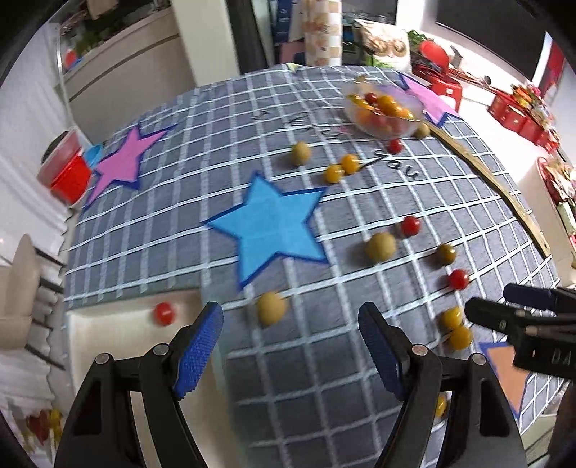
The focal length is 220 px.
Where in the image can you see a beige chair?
(17, 288)

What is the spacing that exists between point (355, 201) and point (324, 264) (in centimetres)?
7.8

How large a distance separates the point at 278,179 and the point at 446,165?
0.770ft

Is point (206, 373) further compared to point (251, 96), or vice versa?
point (251, 96)

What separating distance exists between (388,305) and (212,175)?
0.785 feet

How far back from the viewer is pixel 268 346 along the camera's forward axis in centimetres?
16.8

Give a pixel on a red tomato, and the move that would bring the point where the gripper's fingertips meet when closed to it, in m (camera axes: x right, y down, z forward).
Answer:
(163, 313), offset (-0.111, 0.025, 0.036)

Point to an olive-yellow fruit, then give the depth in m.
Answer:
(271, 306), 0.163 m

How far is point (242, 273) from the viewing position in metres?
0.197

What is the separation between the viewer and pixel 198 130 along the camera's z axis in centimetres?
30.2

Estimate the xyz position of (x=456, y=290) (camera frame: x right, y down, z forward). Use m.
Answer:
(0.165, 0.044, 0.172)

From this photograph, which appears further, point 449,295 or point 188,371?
point 449,295

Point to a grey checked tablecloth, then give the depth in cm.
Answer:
(223, 118), 31.1 cm

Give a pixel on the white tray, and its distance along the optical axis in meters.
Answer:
(118, 346), 0.166 meters

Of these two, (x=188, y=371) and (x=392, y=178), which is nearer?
(x=188, y=371)

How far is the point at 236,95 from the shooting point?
344mm

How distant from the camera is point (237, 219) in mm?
222

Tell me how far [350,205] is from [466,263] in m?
0.146

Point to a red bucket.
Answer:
(68, 173)

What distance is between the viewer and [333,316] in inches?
6.90

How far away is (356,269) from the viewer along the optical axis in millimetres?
191

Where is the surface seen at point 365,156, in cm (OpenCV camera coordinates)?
(9.3, -11.0, 24.8)

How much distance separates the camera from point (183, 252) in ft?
0.688
